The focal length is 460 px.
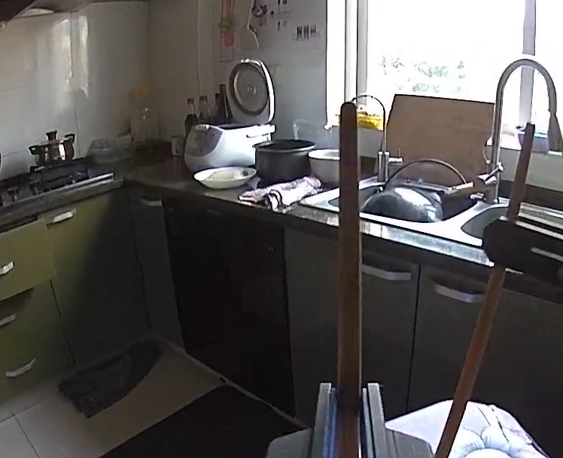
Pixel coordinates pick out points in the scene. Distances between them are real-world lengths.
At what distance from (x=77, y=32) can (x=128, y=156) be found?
27.65 inches

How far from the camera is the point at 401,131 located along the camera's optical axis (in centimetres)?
147.0

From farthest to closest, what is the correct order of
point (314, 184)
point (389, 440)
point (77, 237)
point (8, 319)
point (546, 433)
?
point (77, 237) > point (8, 319) > point (314, 184) > point (546, 433) > point (389, 440)

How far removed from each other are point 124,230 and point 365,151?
0.992 m

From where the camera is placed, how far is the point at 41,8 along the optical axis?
1749 millimetres

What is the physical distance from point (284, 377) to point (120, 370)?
2.697 feet

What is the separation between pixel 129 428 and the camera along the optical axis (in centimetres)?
152.4

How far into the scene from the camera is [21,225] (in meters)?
1.457

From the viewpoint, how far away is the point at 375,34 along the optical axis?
1.636m

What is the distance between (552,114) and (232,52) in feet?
4.726

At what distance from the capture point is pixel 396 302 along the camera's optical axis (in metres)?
1.005

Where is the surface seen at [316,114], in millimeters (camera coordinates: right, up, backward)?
(126, 443, -1746)

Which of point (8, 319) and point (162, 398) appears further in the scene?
point (162, 398)

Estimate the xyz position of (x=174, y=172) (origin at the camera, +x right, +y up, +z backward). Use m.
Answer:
(-0.415, 0.220, -1.751)

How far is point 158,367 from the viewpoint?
1883 mm

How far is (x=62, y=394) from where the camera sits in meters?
1.715

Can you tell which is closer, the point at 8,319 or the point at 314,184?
the point at 314,184

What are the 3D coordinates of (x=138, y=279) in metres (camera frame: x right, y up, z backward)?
(-0.616, -0.200, -1.911)

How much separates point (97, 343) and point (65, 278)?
34.6 cm

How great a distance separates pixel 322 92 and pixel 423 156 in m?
0.513

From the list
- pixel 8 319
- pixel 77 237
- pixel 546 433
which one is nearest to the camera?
pixel 546 433

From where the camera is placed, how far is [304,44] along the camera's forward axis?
170.9cm

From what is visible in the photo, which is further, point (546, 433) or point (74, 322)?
point (74, 322)
